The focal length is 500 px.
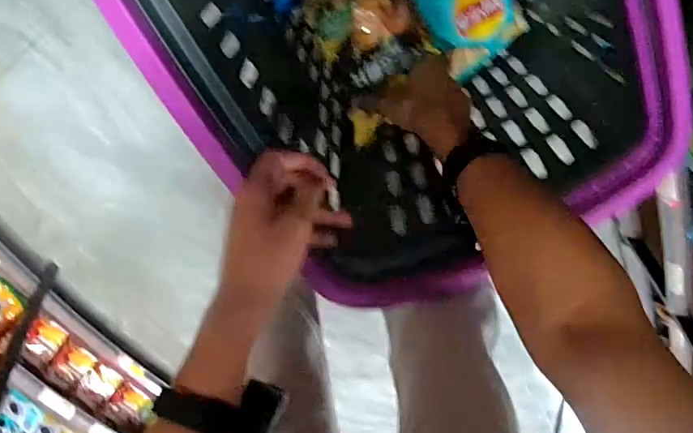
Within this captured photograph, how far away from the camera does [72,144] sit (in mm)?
903

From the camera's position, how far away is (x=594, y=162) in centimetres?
48.9

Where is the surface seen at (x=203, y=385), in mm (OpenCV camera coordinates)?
(-104, 126, 341)

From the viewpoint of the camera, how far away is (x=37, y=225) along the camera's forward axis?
104.3 centimetres

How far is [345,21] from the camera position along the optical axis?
621 millimetres

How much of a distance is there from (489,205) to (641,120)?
231 mm

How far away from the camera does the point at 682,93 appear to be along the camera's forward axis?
1.252 ft

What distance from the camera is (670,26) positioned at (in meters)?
0.34

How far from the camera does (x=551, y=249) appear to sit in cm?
29.5

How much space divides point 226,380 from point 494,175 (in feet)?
0.83

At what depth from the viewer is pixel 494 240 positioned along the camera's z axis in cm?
34.8

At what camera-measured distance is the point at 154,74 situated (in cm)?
36.2

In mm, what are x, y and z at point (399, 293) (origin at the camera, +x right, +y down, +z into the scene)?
(57, 84, 535)

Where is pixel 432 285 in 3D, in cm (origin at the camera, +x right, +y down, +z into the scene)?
(9.3, 7.6, 53.6)
